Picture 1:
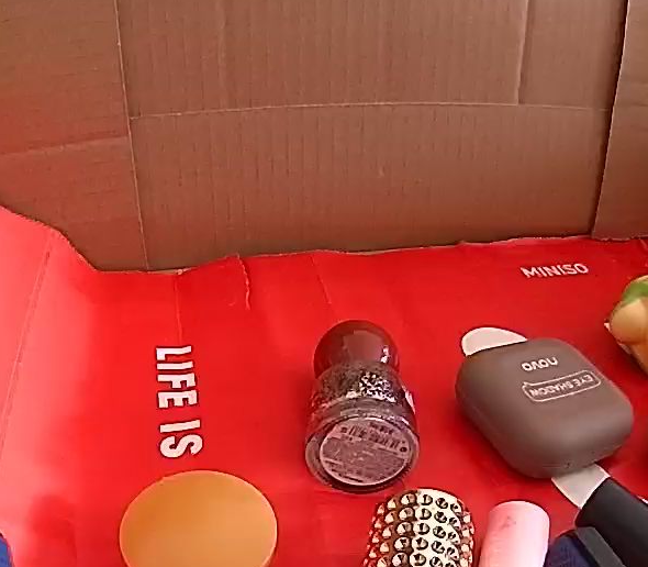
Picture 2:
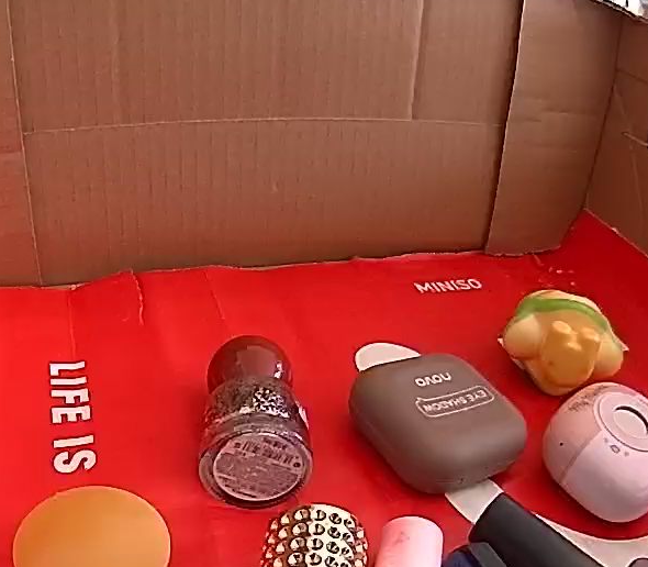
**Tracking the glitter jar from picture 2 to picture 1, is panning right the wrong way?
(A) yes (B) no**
(B)

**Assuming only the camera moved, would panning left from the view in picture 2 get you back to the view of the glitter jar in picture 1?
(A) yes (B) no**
(A)

